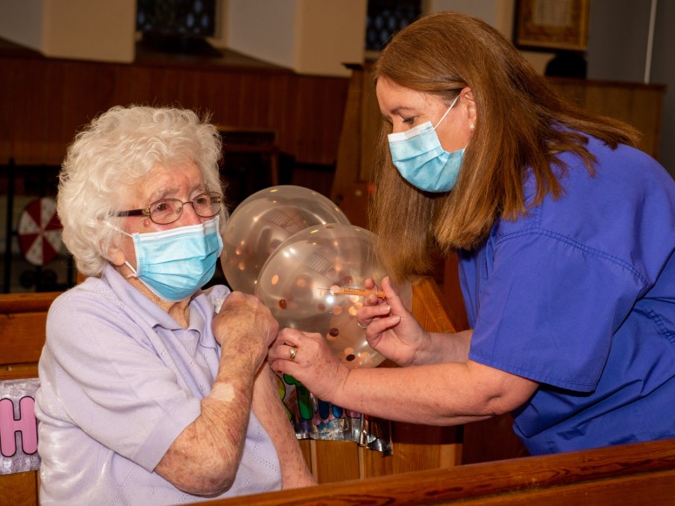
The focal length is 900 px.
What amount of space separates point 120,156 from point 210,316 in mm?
421

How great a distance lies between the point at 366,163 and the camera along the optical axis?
6596mm

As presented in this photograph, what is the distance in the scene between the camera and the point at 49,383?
5.92 ft

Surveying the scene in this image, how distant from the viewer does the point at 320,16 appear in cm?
977

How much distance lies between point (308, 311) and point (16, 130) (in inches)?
300

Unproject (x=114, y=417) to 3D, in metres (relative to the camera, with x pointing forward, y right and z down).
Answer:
(1.68, -0.42, 0.31)

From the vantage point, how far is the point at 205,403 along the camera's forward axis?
1.69 meters

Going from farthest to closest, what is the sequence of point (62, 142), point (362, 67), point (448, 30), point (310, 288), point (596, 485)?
point (62, 142), point (362, 67), point (310, 288), point (448, 30), point (596, 485)

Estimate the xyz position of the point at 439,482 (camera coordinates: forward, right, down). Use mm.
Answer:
(1440, 162, 366)

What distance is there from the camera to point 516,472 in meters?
1.51

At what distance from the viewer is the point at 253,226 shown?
251cm

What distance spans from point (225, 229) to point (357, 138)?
485cm

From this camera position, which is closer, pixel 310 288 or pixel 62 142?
pixel 310 288

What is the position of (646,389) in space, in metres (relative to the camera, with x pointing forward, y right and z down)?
(1.81, 0.62, 0.27)

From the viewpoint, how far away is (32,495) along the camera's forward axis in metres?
2.11

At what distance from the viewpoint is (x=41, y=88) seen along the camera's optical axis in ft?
29.4

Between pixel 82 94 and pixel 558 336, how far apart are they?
27.0 ft

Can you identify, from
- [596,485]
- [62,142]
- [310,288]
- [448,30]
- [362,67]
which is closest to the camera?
[596,485]

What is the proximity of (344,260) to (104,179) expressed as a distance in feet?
2.12

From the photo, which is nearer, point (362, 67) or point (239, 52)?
point (362, 67)

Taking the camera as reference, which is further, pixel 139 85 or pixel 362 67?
pixel 139 85

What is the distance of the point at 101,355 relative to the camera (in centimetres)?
170

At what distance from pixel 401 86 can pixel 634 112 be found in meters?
5.57
